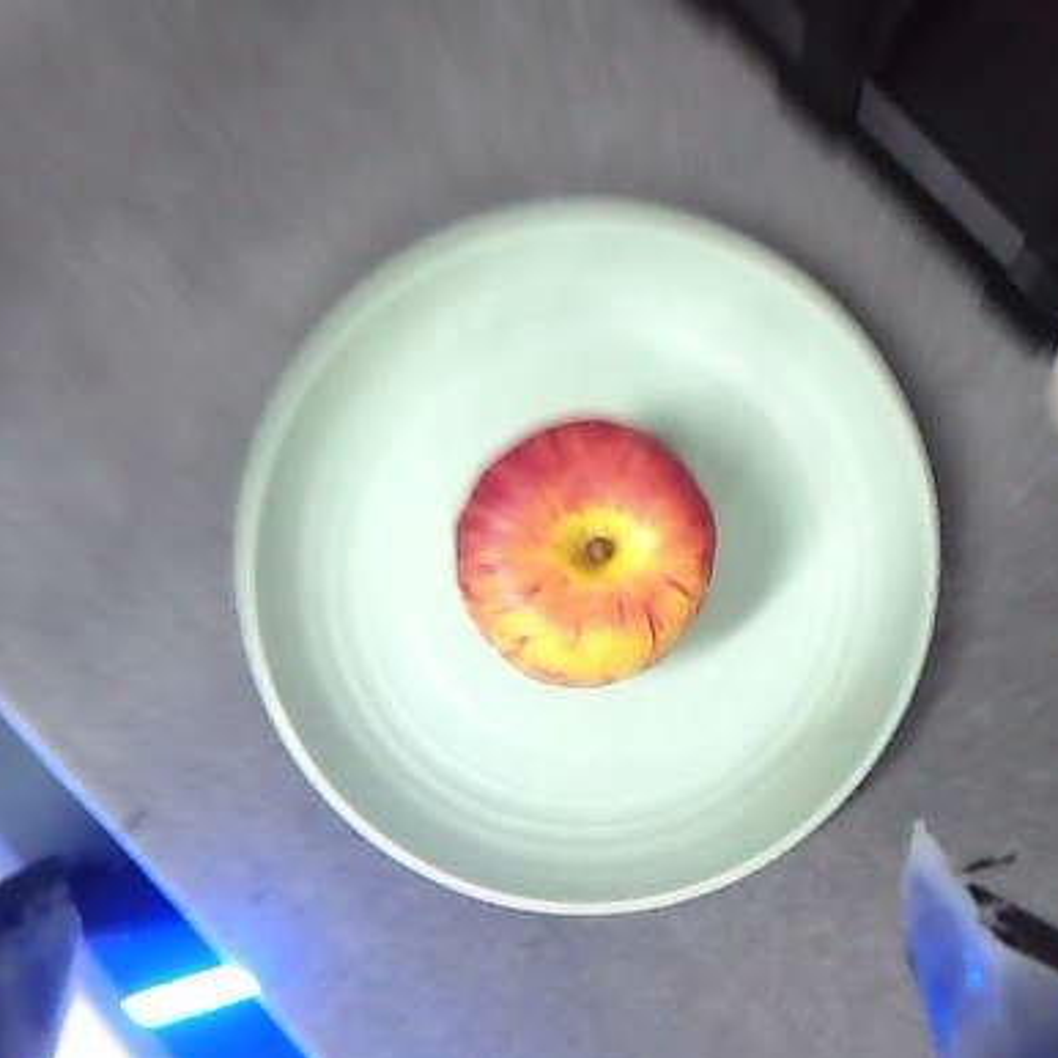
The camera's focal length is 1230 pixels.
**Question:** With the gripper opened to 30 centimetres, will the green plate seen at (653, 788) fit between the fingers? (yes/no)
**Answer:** Yes.

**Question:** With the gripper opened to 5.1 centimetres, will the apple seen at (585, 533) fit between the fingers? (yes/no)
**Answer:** No.

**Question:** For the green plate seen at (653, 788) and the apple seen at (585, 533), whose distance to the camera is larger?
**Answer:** The green plate.

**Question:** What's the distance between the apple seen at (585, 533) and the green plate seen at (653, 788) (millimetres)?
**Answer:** 92 millimetres.

